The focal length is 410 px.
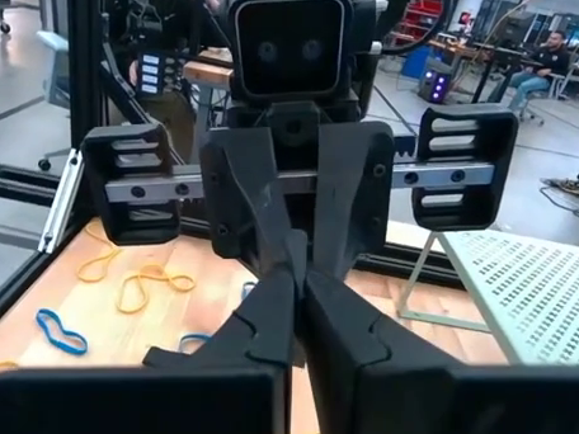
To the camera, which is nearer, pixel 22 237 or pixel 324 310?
pixel 324 310

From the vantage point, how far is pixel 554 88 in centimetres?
494.6

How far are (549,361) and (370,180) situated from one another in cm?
26.8

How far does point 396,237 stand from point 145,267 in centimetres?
44.3

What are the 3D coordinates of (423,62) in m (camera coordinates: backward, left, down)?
(-5.010, -1.591, -1.846)

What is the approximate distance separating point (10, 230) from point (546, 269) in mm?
2059

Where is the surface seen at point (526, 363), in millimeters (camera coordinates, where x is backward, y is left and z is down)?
(-327, -180, 112)

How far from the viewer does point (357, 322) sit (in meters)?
0.073

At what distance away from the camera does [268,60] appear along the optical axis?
0.591 feet

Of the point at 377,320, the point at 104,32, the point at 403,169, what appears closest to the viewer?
the point at 377,320

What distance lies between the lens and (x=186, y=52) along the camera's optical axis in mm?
1859

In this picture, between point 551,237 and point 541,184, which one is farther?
point 541,184

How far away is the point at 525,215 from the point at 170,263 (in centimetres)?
321.6

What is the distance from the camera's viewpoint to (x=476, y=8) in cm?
454.9

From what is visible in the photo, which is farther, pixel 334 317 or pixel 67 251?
pixel 67 251

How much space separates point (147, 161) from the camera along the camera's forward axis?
7.34 inches

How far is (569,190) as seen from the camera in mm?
3678

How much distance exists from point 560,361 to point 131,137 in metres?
0.357

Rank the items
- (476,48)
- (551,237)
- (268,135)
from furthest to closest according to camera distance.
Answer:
(476,48) → (551,237) → (268,135)

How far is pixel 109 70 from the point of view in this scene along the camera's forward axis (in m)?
0.531

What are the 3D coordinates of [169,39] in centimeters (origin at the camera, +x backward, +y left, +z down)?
(-184.5, 55.3, -81.5)

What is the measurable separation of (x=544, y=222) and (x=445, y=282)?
2.924 metres

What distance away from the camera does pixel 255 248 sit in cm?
16.4
